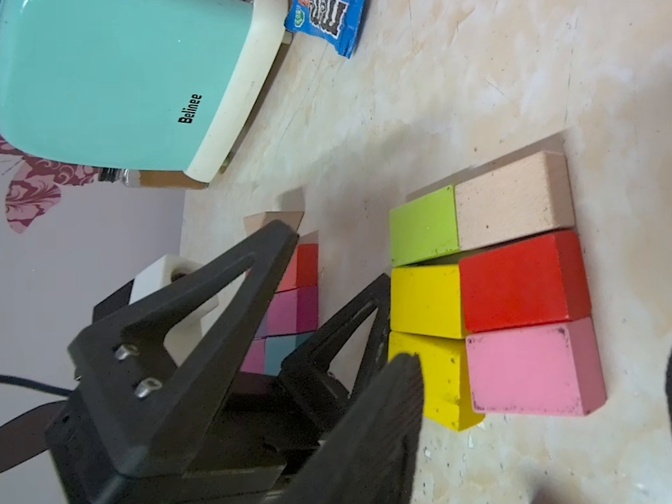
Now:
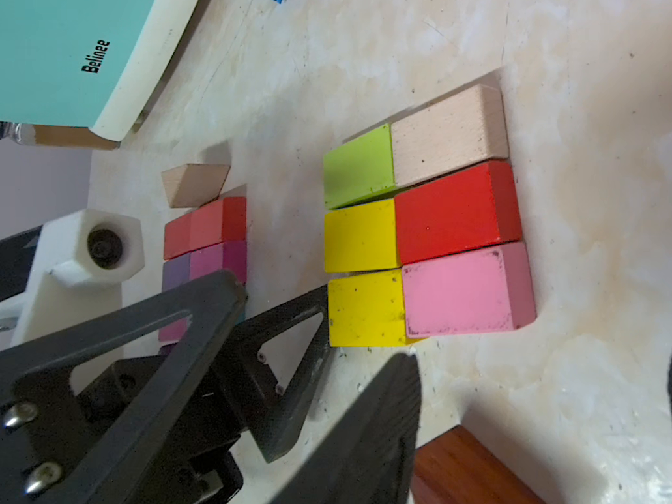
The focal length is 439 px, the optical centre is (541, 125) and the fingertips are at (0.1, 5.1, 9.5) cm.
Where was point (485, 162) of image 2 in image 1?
[551, 233]
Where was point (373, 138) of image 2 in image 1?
[437, 199]
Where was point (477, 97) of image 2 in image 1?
[541, 164]
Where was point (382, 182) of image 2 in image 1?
[446, 244]
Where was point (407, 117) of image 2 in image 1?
[471, 179]
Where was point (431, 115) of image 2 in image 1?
[494, 179]
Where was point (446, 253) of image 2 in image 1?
[511, 325]
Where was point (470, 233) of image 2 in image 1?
[536, 307]
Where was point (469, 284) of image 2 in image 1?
[535, 361]
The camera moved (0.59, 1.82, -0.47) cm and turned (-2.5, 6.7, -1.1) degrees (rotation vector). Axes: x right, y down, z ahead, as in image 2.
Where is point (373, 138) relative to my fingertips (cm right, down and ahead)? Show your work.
In image 1: (437, 199)
Lens distortion: small, but non-square pixels can throw off triangulation
Estimated depth ≈ 22.6 cm
Right of the camera = (x − centre x) × depth / focal length = (373 − 541) × 22.6 / 439 = -8.6 cm
Down from the camera = (y − centre y) × depth / focal length = (138 − 125) × 22.6 / 439 = 0.7 cm
From the fingertips = (right, down, depth) − fingertips = (-8.6, 0.7, 22.6) − (0.1, 5.1, 9.5) = (-8.7, -4.4, 13.1) cm
Between the fingers? no
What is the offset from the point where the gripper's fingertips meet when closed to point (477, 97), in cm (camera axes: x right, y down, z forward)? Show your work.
In image 1: (541, 164)
Lens distortion: small, but non-square pixels can throw off triangulation
Estimated depth ≈ 18.8 cm
Right of the camera = (x − centre x) × depth / focal length = (477 − 541) × 18.8 / 439 = -2.7 cm
Down from the camera = (y − centre y) × depth / focal length = (97 − 125) × 18.8 / 439 = -1.2 cm
From the fingertips = (right, down, depth) − fingertips = (-2.7, -1.2, 18.8) − (0.1, 5.1, 9.5) = (-2.8, -6.3, 9.3) cm
Between the fingers? no
